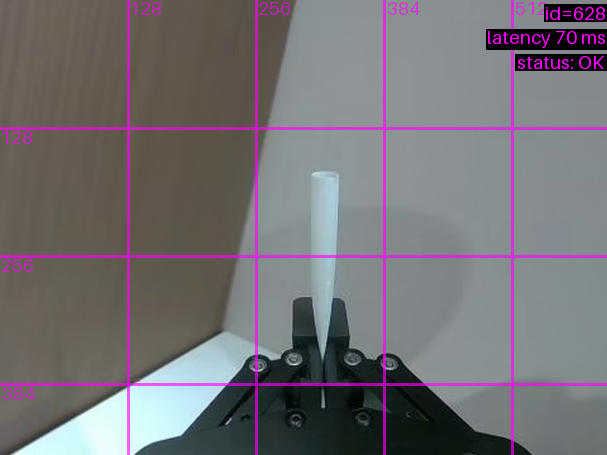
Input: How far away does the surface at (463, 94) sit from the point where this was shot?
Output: ~23.2 inches
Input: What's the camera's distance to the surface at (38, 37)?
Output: ~15.5 inches
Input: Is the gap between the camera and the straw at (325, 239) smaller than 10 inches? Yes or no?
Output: Yes
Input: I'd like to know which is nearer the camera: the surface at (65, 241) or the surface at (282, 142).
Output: The surface at (65, 241)
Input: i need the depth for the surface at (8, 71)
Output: ~15.0 inches
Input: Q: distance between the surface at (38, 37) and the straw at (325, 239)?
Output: ~14.1 inches
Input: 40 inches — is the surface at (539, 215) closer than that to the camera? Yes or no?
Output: Yes
